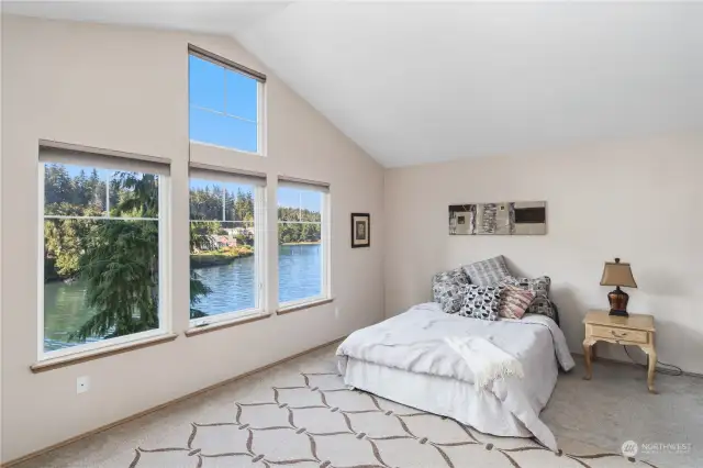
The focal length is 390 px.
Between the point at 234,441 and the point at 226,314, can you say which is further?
the point at 226,314

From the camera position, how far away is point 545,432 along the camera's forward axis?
2527mm

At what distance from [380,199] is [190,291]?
3.08 metres

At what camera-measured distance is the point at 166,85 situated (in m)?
3.16

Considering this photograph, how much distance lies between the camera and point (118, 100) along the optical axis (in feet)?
9.41

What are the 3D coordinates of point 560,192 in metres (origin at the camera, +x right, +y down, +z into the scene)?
(2.34, -0.46, 4.38)

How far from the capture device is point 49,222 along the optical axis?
2.61m

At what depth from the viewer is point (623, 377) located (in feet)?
12.0

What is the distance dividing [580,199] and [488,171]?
42.2 inches

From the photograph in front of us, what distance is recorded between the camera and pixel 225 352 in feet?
11.8

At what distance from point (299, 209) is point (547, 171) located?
9.38ft

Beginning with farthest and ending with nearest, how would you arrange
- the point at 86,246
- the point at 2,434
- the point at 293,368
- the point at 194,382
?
1. the point at 293,368
2. the point at 194,382
3. the point at 86,246
4. the point at 2,434

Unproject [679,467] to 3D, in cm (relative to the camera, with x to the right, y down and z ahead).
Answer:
(192, 137, 230)

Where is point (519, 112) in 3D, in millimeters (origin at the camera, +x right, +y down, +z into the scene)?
(1672, -1212, 3914)

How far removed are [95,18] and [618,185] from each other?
481 cm

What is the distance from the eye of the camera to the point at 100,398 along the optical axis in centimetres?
276

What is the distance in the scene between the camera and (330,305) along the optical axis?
4797mm

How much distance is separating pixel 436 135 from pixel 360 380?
2.88 meters

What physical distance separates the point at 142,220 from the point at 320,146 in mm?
2219

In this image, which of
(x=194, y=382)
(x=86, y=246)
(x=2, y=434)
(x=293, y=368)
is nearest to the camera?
(x=2, y=434)

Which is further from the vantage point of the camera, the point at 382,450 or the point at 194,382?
the point at 194,382

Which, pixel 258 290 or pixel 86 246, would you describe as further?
pixel 258 290

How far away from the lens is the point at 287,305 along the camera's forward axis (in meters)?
4.30
